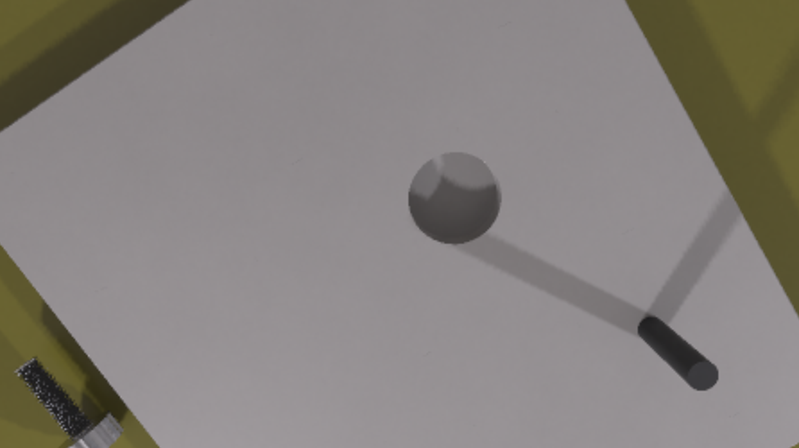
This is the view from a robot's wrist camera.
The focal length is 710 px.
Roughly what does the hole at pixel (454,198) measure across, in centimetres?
2.7 centimetres

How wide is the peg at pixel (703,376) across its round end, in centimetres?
0.8 centimetres

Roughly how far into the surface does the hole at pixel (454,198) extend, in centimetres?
0.9 centimetres

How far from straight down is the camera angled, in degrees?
12°

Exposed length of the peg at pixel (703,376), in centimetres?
3.5 centimetres

